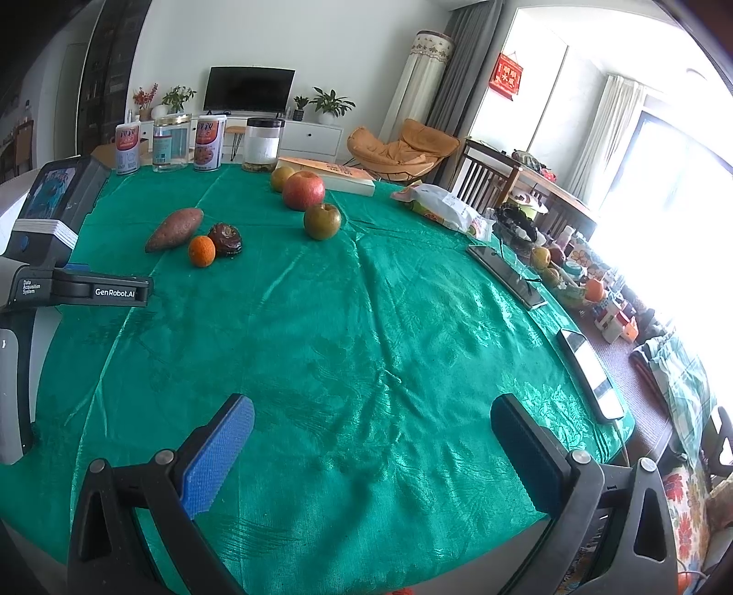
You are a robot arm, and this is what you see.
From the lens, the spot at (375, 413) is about 19.5 cm away.
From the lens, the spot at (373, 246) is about 37.9 cm away.
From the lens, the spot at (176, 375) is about 16.5 cm away.
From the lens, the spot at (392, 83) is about 215.8 cm away.
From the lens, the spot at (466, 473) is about 17.4 cm away.
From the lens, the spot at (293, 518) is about 12.6 cm away.
